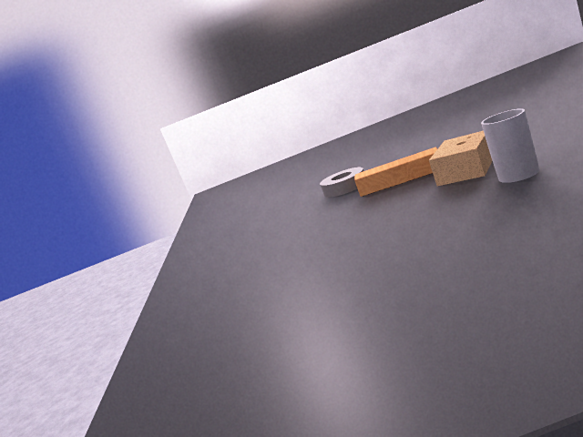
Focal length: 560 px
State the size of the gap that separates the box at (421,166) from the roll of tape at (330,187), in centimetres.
2 cm

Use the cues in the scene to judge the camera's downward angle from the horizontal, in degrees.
14 deg

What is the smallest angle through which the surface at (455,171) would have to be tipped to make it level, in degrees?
90 deg

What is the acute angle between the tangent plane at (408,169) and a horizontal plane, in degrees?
90 deg

